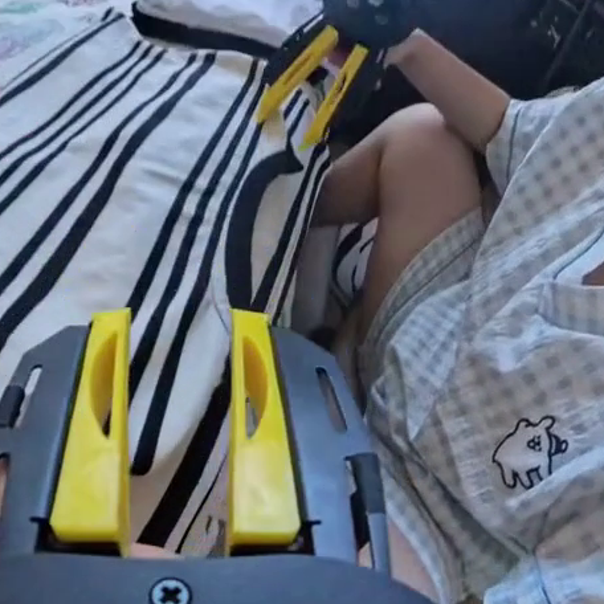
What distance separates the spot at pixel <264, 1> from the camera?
0.467 meters, roughly.
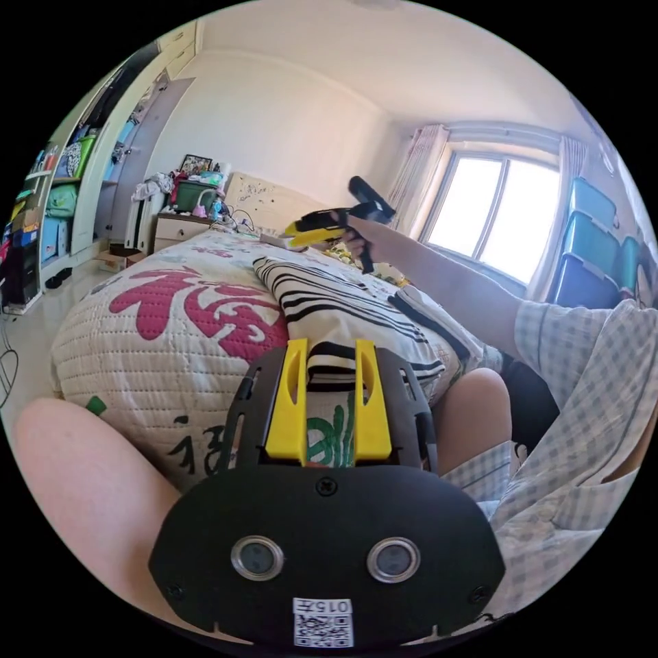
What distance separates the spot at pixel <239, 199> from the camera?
1.616 meters, roughly.
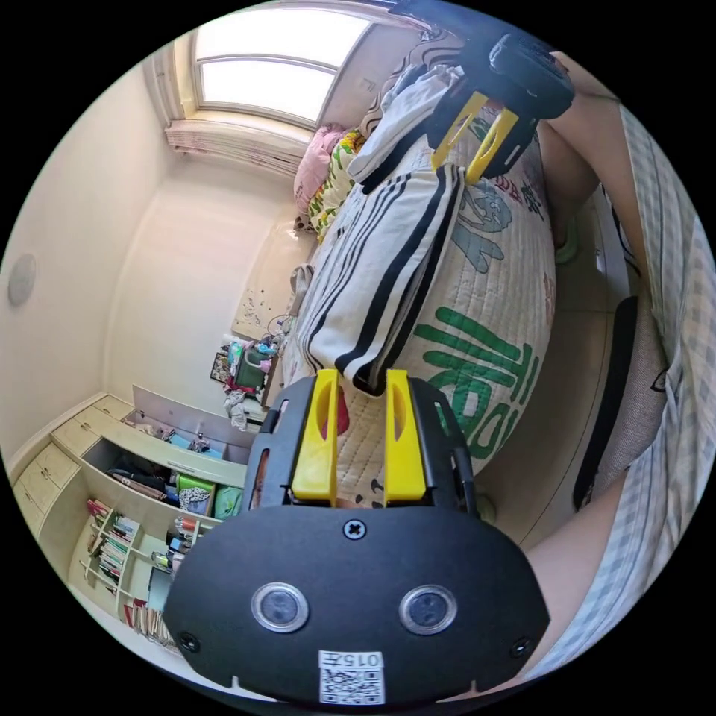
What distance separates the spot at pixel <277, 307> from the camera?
2.153 meters, roughly.
